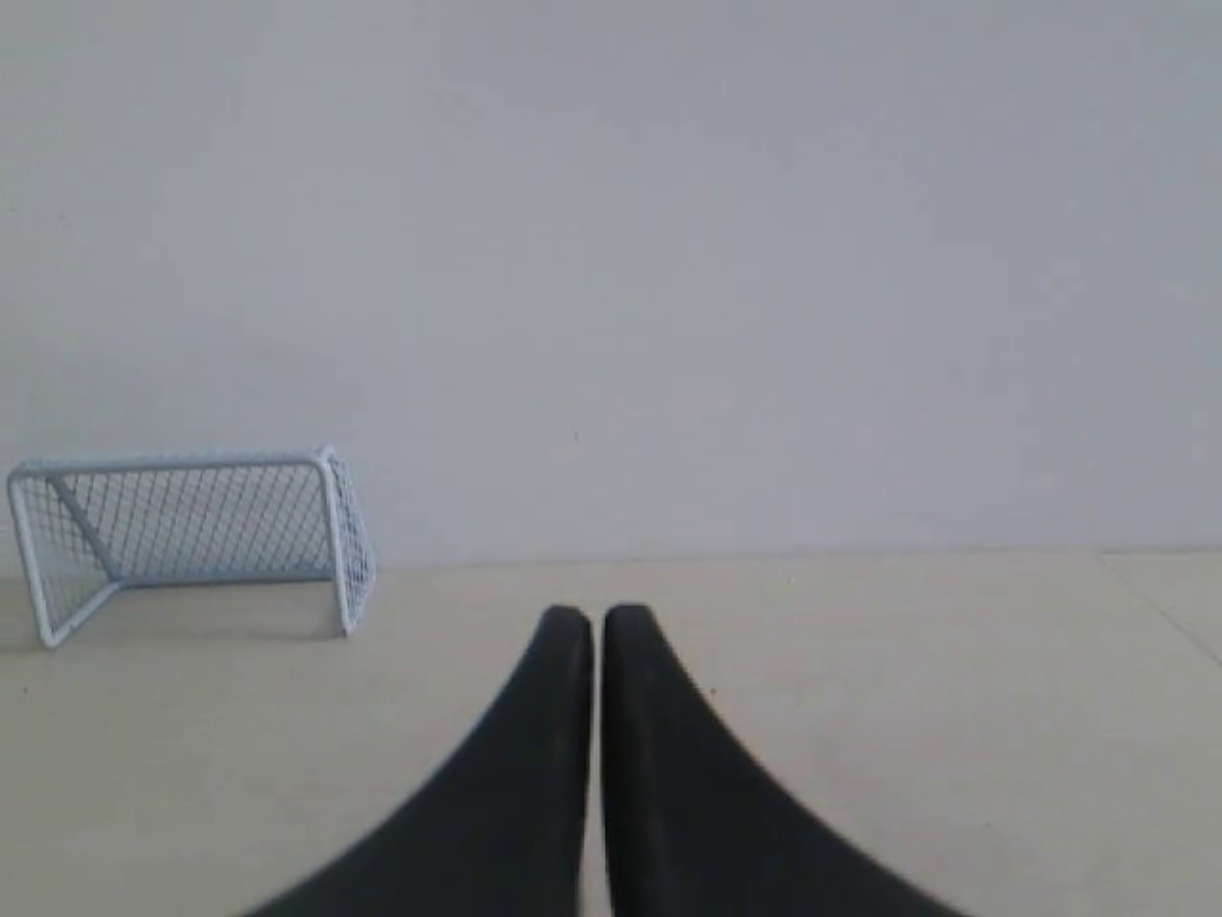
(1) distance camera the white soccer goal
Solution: 65.5 cm
